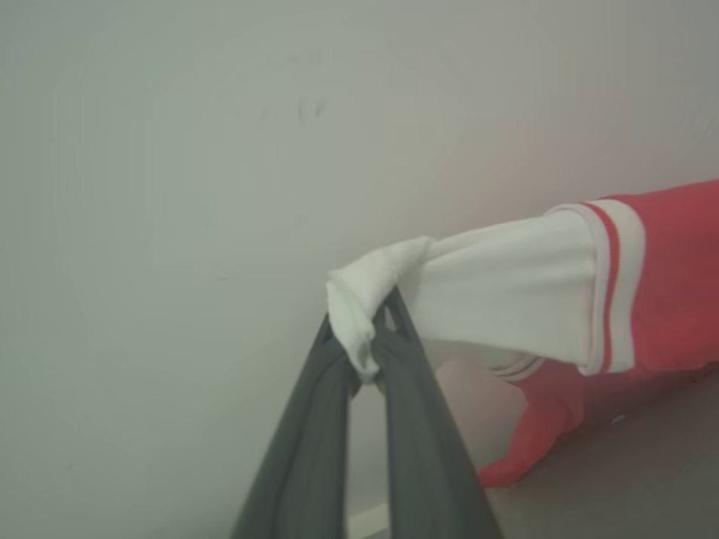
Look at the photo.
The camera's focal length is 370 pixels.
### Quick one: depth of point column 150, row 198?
262 millimetres

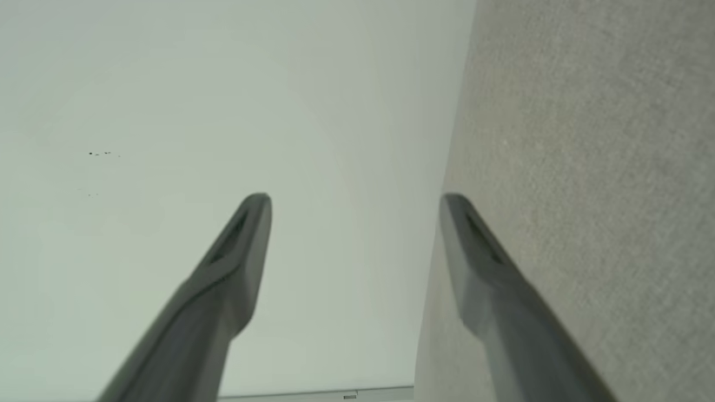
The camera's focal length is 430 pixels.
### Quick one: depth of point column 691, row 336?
150 millimetres

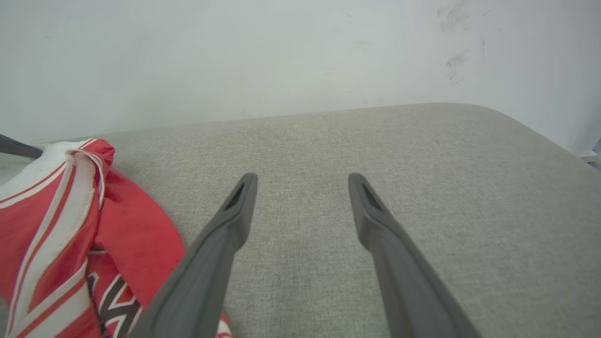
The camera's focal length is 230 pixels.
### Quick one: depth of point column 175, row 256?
149 millimetres

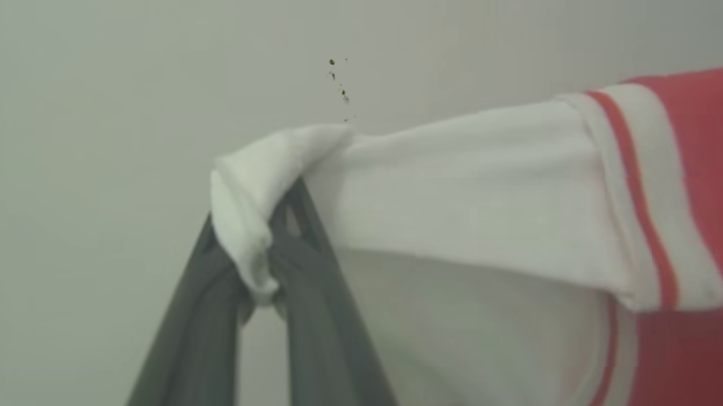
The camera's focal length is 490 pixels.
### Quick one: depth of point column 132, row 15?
289 millimetres

